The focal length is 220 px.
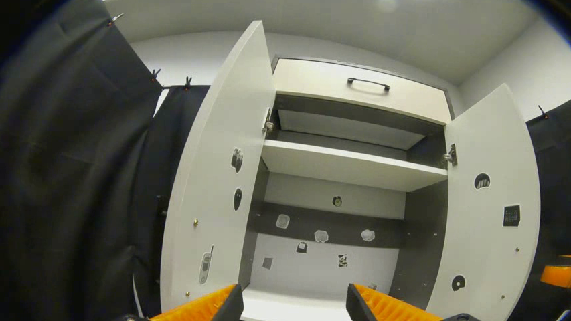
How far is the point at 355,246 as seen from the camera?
1.888 ft

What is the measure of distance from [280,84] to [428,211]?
50.7cm

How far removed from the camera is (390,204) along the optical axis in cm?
60.2

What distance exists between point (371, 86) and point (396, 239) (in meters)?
0.519

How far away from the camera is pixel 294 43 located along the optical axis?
6.039 feet

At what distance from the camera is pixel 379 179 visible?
1.752 ft

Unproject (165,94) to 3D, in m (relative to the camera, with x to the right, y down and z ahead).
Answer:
(-0.683, -0.445, 1.038)

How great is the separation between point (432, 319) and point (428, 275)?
0.450 metres

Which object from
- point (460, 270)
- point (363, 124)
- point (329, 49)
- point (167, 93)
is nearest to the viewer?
point (460, 270)

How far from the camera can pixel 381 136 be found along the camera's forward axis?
0.612m

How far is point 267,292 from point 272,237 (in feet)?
0.650

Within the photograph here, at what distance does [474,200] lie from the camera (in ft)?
0.923

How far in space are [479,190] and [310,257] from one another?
50.2 centimetres

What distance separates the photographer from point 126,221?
0.731 m

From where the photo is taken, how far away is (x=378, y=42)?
1.733 m

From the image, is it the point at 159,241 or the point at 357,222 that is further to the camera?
the point at 159,241

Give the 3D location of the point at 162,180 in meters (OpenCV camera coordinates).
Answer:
(-0.559, 0.086, 0.853)

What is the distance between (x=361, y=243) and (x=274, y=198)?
1.015 ft

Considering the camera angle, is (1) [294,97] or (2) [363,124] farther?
(2) [363,124]

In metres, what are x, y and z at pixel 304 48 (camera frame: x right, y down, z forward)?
(0.161, -1.241, 1.808)

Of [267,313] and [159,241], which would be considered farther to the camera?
[159,241]

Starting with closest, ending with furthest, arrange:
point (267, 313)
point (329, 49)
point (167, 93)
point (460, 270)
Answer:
point (460, 270) → point (267, 313) → point (167, 93) → point (329, 49)

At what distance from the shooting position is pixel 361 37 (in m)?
1.752
